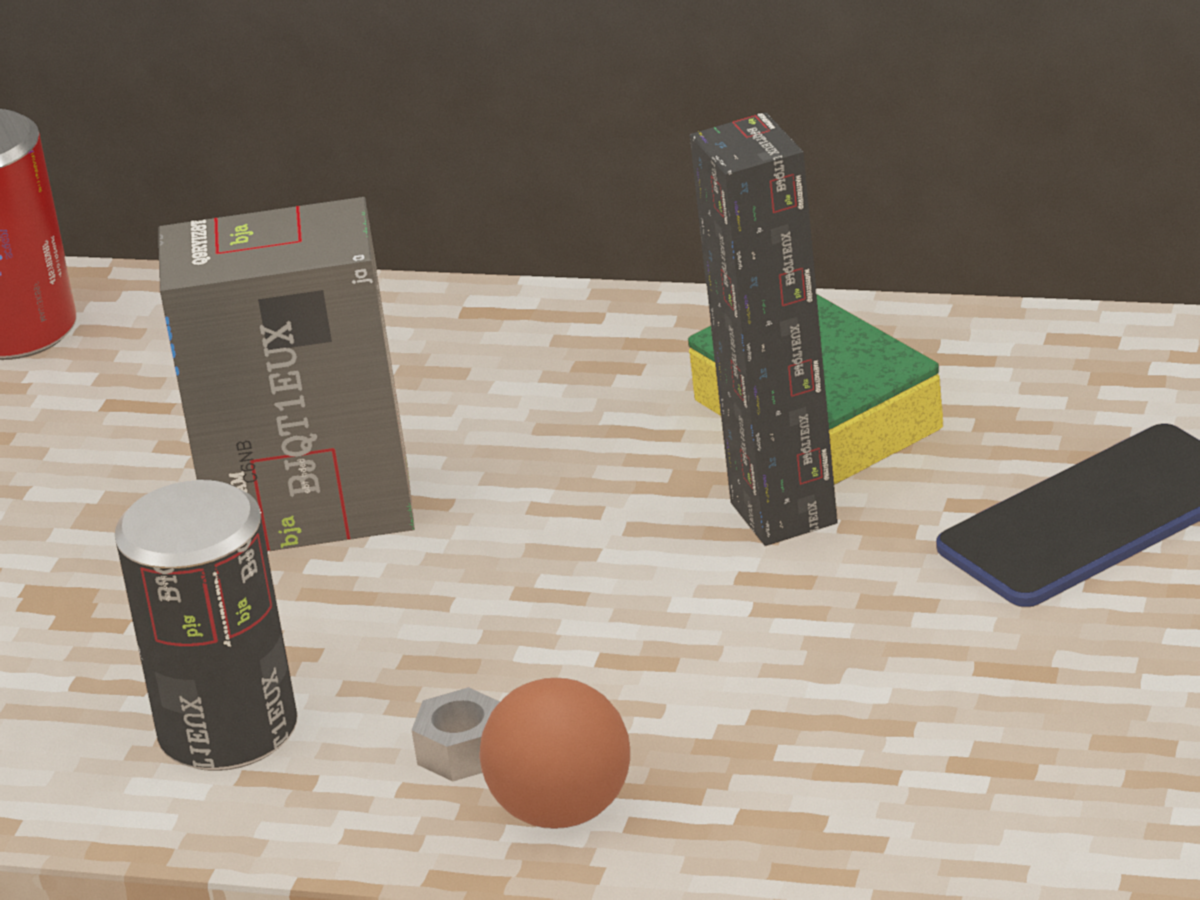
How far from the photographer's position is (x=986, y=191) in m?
2.345

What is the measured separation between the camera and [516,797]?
71.09 inches

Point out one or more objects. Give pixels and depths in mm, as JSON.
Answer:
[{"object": "nut", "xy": [452, 733], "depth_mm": 1870}, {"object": "can", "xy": [207, 624], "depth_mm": 1850}]

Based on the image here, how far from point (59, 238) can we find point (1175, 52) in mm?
615

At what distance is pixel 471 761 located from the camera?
1.871 metres

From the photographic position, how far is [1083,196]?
7.647ft

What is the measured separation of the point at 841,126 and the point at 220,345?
50.4cm

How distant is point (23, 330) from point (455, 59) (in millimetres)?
327

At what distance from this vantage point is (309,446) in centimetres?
201.3

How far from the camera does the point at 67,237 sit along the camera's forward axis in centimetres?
253.0

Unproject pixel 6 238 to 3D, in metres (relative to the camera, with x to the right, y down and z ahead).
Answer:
(-0.312, -0.111, 2.181)

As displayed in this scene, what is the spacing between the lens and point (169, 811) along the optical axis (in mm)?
1878

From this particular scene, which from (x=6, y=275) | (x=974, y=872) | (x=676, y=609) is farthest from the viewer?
(x=6, y=275)

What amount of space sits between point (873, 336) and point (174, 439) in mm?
366

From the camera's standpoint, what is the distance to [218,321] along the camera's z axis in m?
1.970

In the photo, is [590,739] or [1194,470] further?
[1194,470]

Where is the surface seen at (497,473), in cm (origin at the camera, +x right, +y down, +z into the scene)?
(-5.2, 1.2, 208.1)
